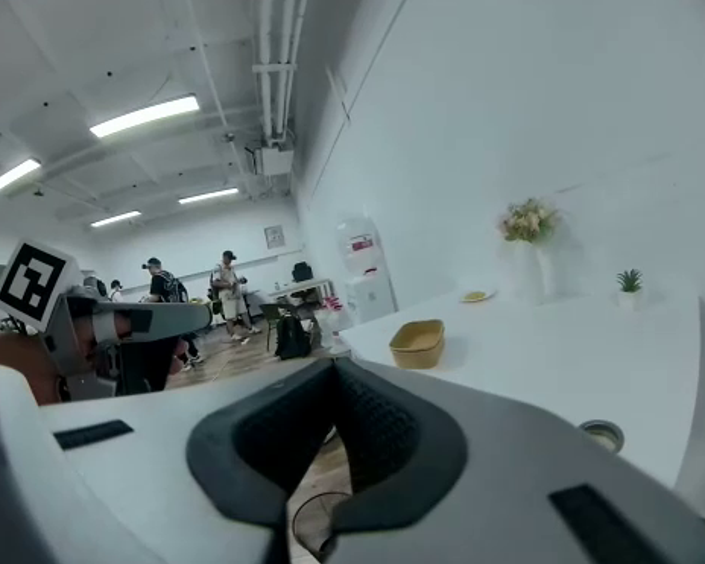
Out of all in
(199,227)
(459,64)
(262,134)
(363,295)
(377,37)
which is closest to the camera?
(459,64)

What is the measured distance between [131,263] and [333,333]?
5.245 metres

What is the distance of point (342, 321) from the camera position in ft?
8.709

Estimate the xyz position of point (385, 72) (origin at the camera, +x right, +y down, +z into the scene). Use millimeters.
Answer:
(213, -1180, 988)

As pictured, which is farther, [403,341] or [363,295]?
[363,295]

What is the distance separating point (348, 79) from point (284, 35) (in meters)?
0.621

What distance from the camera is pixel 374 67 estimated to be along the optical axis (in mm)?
1045

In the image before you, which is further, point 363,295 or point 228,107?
point 228,107

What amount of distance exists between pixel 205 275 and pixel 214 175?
2355mm

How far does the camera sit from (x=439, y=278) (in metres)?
1.201

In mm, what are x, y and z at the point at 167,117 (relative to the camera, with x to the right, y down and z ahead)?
(-2592, -2231, 2127)

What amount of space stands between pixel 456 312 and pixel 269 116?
2692 millimetres

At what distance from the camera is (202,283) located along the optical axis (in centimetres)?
486.0

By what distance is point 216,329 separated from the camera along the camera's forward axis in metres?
5.120

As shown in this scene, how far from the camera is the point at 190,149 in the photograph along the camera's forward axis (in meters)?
2.993

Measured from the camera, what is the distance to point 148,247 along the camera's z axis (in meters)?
4.214

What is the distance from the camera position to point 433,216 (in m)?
1.096

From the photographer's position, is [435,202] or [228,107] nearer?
[435,202]

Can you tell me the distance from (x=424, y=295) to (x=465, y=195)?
0.676 m

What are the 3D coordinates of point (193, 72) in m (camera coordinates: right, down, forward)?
(-1.910, -2.483, 1.694)

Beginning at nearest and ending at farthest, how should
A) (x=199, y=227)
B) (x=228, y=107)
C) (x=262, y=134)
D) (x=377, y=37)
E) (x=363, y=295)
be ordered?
(x=377, y=37) < (x=363, y=295) < (x=228, y=107) < (x=262, y=134) < (x=199, y=227)

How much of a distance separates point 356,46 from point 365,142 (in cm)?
71.0

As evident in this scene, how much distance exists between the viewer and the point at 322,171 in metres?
2.625
